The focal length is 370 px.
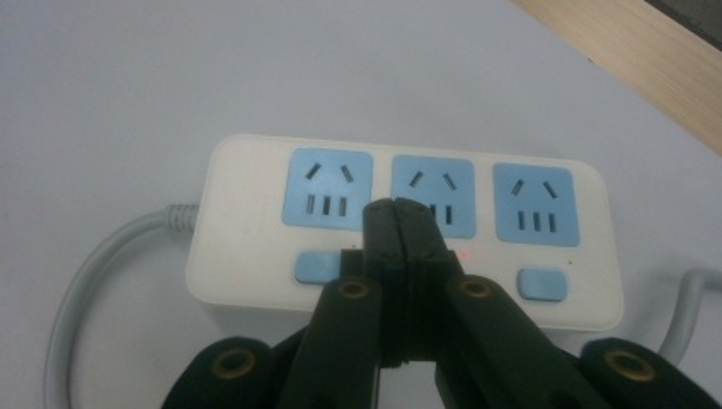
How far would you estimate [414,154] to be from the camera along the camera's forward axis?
0.511ft

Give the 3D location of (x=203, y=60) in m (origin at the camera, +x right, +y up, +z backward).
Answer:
(-0.087, 0.079, -0.204)

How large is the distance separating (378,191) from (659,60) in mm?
229

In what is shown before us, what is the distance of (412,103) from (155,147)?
0.442 feet

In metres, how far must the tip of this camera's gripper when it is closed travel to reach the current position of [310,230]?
0.042

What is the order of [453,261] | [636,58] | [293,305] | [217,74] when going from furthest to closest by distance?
1. [636,58]
2. [217,74]
3. [293,305]
4. [453,261]

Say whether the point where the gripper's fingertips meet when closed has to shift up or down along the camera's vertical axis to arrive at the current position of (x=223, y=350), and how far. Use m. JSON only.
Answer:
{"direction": "down", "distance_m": 0.017}

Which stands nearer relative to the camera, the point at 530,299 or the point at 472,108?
the point at 530,299

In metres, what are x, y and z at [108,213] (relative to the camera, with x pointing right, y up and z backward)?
(-0.119, -0.005, -0.174)

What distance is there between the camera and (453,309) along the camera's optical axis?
68mm

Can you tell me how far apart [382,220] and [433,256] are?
0.077ft

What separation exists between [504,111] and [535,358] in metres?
0.172

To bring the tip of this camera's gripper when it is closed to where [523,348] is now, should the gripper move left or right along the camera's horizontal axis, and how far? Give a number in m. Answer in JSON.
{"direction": "right", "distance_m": 0.016}

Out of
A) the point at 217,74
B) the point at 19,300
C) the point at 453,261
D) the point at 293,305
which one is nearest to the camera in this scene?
the point at 453,261

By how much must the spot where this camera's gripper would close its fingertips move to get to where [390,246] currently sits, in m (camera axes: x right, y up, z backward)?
(-0.002, -0.003, 0.025)

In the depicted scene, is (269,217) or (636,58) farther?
(636,58)

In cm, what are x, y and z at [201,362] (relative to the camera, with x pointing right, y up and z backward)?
(-2.4, -2.4, -5.7)

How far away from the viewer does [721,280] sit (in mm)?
163

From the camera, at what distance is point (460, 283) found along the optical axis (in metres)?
0.074

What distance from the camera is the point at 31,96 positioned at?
192mm

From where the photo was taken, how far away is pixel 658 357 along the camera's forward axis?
0.056 meters

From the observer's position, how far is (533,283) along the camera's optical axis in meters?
0.139

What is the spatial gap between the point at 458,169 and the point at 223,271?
101 millimetres

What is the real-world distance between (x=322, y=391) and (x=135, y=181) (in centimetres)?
17.1

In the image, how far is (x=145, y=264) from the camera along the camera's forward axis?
0.543ft

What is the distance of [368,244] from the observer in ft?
0.289

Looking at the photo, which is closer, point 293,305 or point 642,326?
point 293,305
